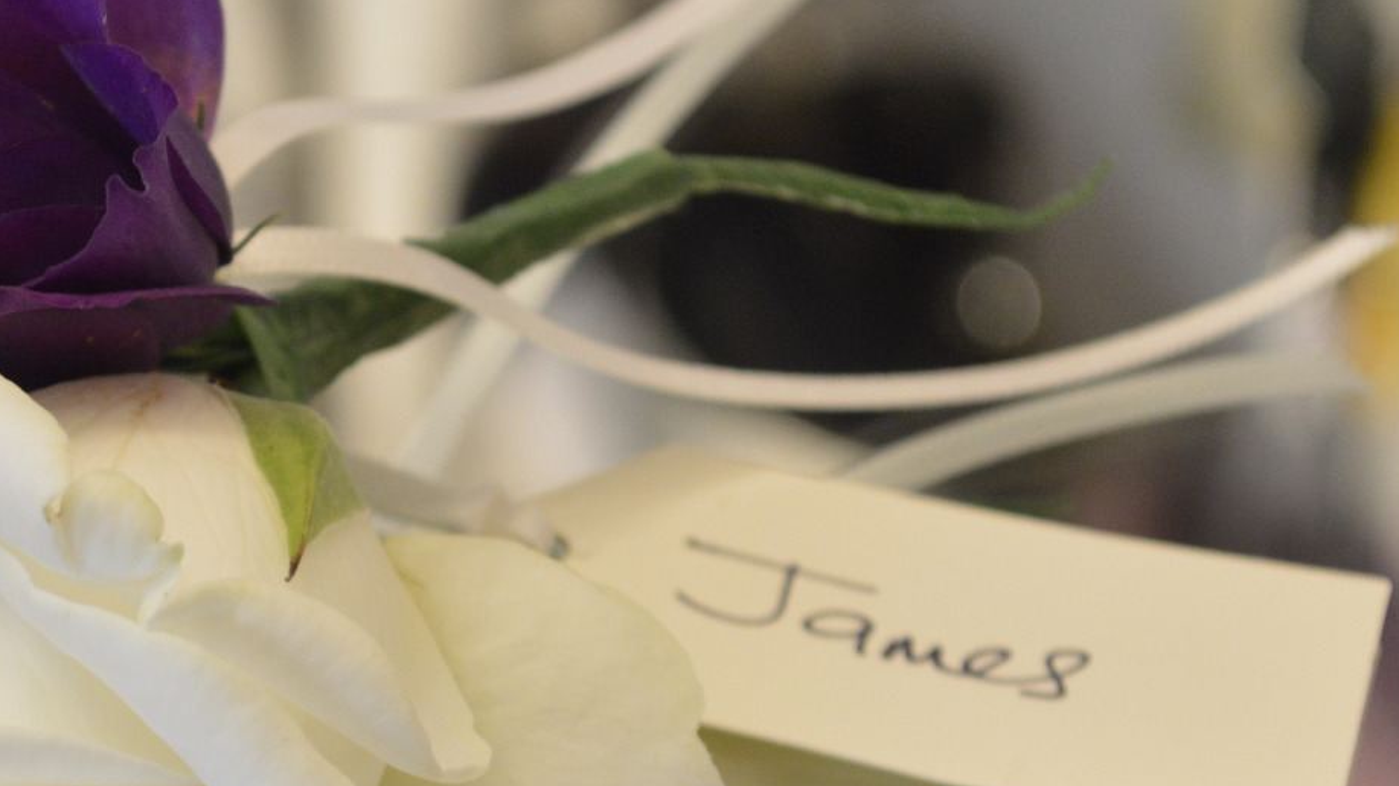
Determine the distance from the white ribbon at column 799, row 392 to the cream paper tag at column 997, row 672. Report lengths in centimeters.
2.3 cm
